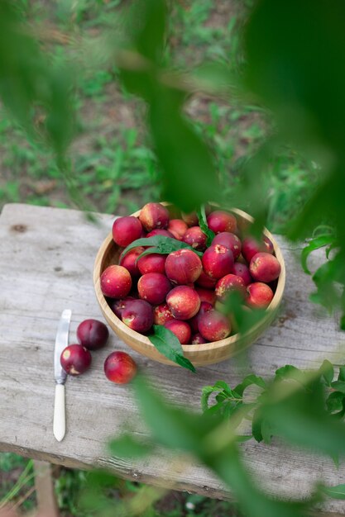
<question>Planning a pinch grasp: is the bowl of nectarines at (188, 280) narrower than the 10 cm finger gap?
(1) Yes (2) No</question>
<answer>2</answer>
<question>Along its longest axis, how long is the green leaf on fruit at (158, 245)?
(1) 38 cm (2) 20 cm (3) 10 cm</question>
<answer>3</answer>
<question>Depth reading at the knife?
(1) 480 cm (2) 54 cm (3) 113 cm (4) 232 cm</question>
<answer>3</answer>
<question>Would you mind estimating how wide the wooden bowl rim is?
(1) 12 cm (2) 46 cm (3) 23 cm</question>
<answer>3</answer>
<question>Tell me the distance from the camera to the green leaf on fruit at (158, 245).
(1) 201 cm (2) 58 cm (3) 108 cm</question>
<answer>3</answer>
